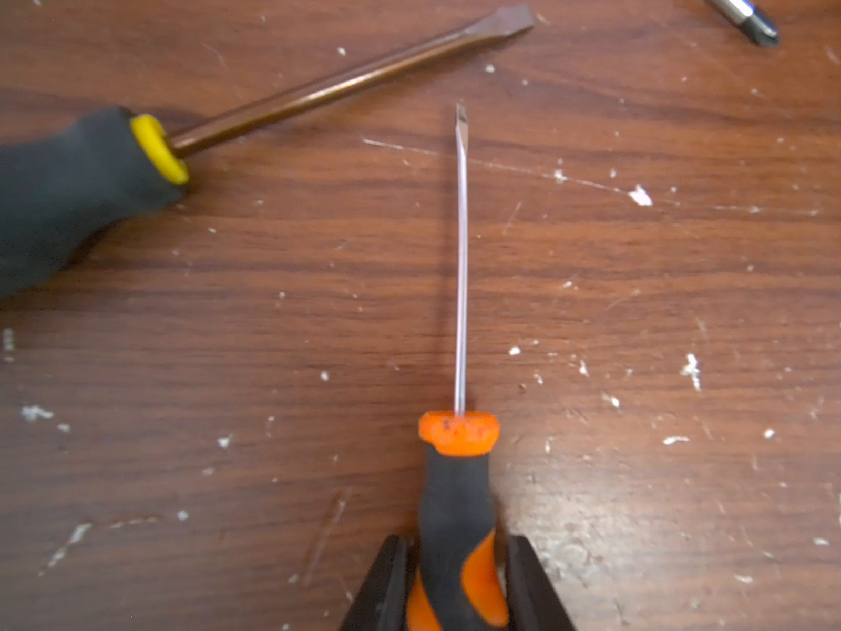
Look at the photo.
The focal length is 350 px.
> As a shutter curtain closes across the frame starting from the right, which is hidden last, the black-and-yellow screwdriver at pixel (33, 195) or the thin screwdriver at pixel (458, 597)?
The black-and-yellow screwdriver.
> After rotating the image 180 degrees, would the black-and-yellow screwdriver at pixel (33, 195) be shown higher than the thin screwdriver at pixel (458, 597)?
No.
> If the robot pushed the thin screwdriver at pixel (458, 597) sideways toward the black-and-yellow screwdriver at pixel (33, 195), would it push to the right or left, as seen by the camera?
Left.
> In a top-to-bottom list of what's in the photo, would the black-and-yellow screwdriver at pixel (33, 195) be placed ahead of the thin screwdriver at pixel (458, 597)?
Yes.
